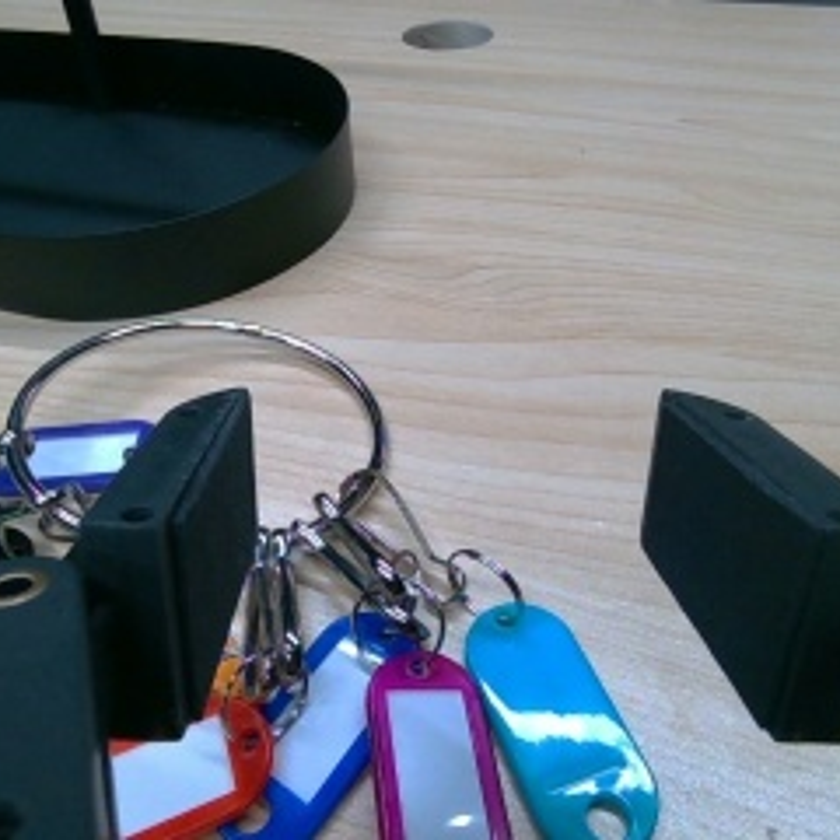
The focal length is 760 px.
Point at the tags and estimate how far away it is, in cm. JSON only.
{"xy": [533, 698], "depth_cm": 13.4}
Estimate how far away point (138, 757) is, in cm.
13.1
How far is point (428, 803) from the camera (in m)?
0.121
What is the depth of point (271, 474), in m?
0.185
